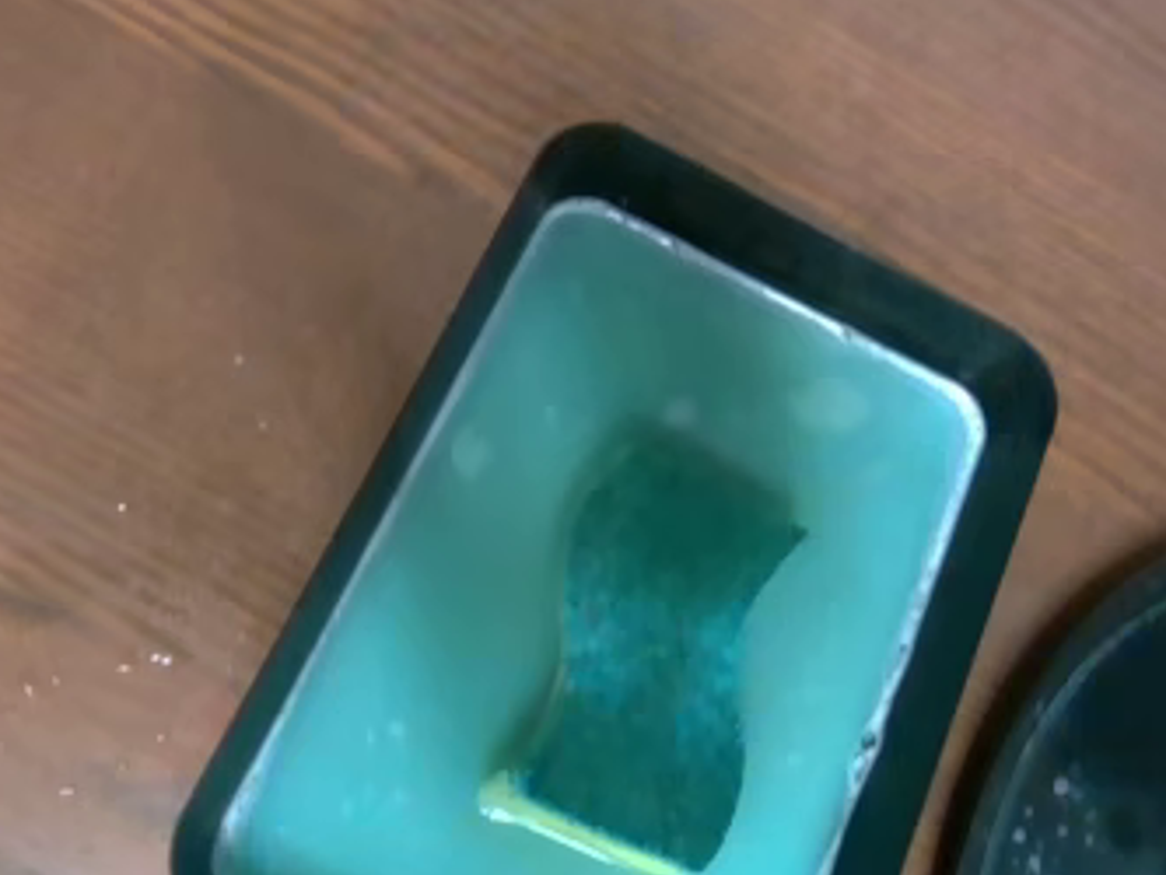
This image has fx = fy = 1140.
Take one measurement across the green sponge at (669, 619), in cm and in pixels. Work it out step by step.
Physical span ≈ 13.2 cm
Endpoints: (591, 851), (722, 463)
Span in the image = √((722 − 591)² + (851 − 463)²) = 410 px
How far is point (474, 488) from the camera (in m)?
0.359
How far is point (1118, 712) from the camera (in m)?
0.384
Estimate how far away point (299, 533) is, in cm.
35.0
